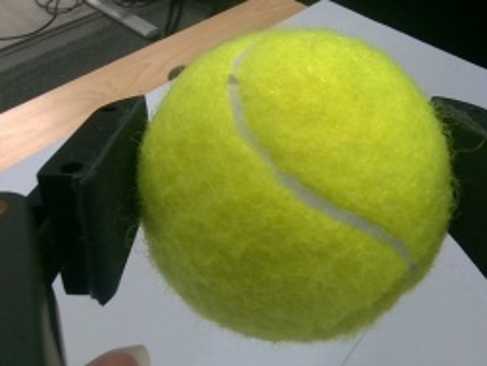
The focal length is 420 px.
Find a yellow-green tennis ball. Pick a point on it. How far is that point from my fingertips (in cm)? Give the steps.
Where the fingertips would meet: at (277, 143), depth ≈ 10.8 cm
Yellow-green tennis ball: at (295, 182), depth ≈ 7.4 cm
Forward = object depth - fingertip depth = 7.4 - 10.8 = -3.4 cm
Right of the fingertips ≈ 0.2 cm
Down from the fingertips ≈ 0.8 cm
Total distance = √(forward² + right² + down²) = √((-3.4)² + 0.2² + 0.8²) = 3.5 cm
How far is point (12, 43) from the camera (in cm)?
173.4
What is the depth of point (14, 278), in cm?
5.9
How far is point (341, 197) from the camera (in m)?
0.074
